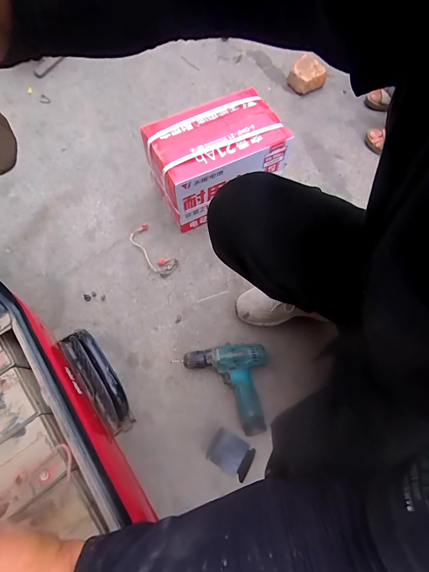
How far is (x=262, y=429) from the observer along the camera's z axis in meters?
0.618

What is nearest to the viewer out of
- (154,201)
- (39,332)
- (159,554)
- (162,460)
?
(159,554)

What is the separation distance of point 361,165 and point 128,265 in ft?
2.535

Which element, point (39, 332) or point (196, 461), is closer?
point (39, 332)

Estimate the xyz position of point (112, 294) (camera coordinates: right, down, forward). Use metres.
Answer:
(-0.264, 0.022, 0.765)

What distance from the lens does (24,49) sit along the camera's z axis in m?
0.148

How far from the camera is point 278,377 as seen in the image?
666mm

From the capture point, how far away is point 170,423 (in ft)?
2.103

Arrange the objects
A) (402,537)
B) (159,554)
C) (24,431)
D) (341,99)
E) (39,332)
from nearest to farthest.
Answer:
(402,537), (159,554), (24,431), (39,332), (341,99)

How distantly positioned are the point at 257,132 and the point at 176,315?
1.573 feet

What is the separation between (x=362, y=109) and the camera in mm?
1038

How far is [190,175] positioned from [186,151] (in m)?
0.062

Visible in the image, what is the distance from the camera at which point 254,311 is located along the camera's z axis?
701 mm

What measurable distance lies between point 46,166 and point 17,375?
736mm

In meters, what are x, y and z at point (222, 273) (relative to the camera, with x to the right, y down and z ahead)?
(0.020, -0.034, 0.787)

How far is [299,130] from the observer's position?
98.7 centimetres

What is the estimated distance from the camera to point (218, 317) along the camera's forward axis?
74.4 cm

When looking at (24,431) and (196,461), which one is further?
(196,461)

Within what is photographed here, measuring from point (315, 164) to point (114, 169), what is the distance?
2.105 feet

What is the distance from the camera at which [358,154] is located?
943mm

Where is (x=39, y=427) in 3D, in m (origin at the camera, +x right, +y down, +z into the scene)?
(-0.213, 0.173, 0.361)

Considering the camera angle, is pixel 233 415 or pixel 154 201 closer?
pixel 233 415

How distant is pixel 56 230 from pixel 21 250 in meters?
0.102
